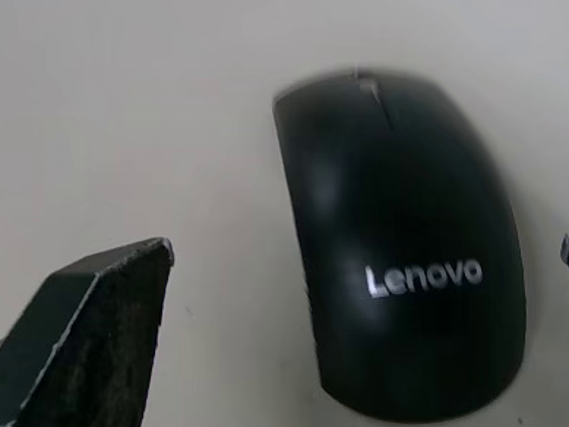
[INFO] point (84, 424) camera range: 6.5 centimetres
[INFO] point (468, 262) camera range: 12.7 centimetres
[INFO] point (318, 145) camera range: 15.3 centimetres
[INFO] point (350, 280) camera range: 12.9 centimetres
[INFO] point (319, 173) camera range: 14.7 centimetres
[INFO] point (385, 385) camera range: 12.4 centimetres
